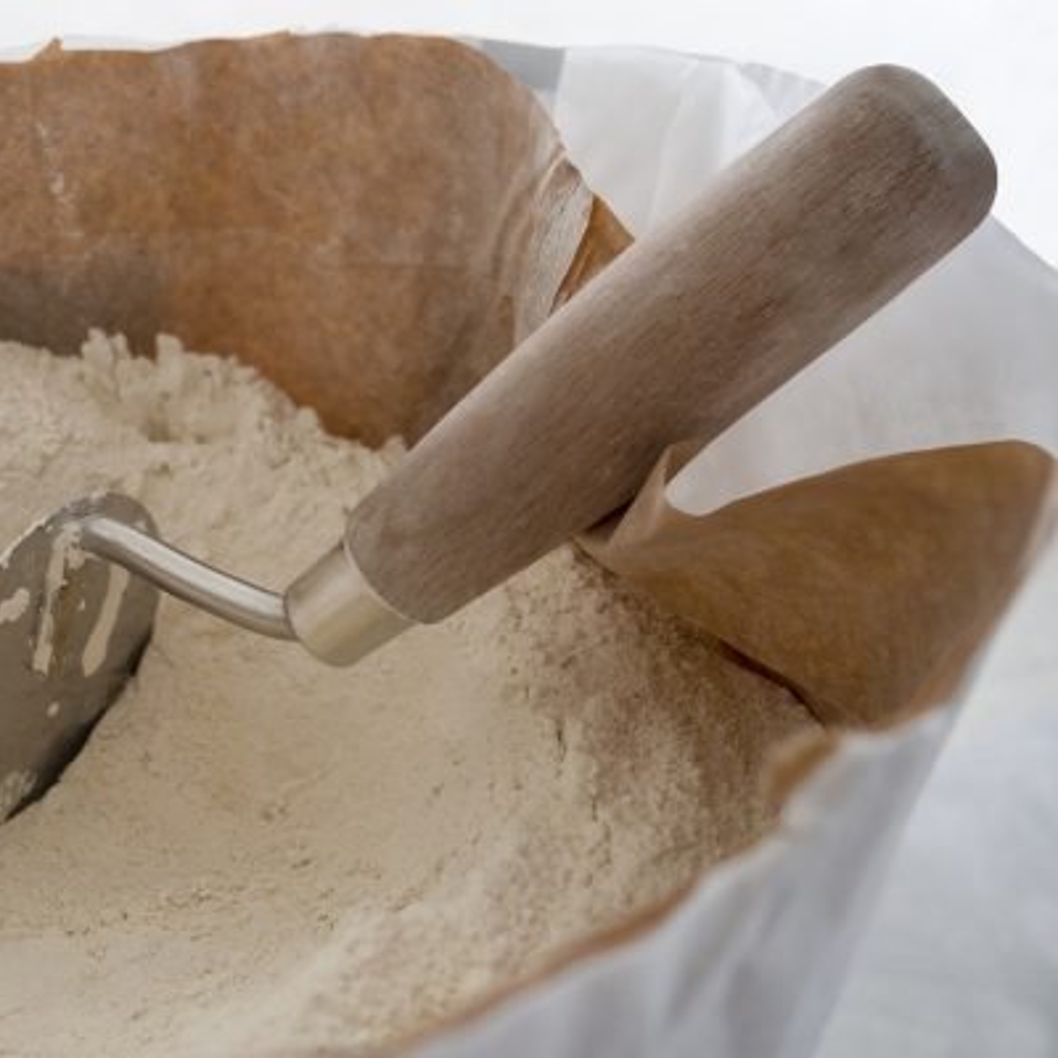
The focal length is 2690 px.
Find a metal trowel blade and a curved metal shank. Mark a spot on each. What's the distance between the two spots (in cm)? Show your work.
Metal trowel blade: at (6, 702), depth ≈ 46.1 cm
Curved metal shank: at (186, 575), depth ≈ 45.7 cm
Difference in the image plane ≈ 3.8 cm
Depth difference = 46.1 − 45.7 = 0.4 cm
Total distance = √(difference in the image plane² + depth difference²) = √(3.8² + 0.4²) = 3.8 cm
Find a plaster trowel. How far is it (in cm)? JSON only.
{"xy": [466, 472], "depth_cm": 41.9}
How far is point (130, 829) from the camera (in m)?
0.468
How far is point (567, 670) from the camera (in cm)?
46.0
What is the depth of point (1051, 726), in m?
0.400
